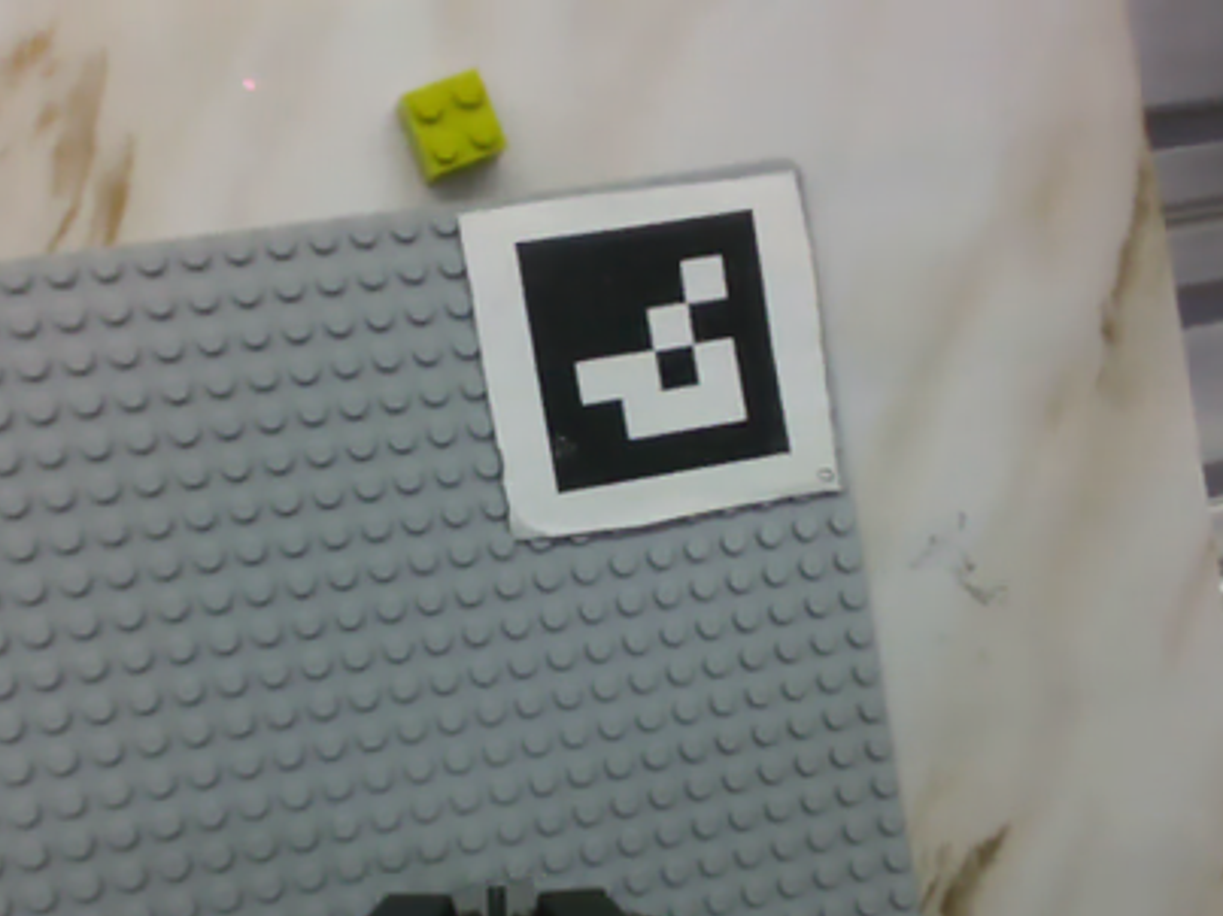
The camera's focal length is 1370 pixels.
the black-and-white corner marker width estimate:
7.1 cm
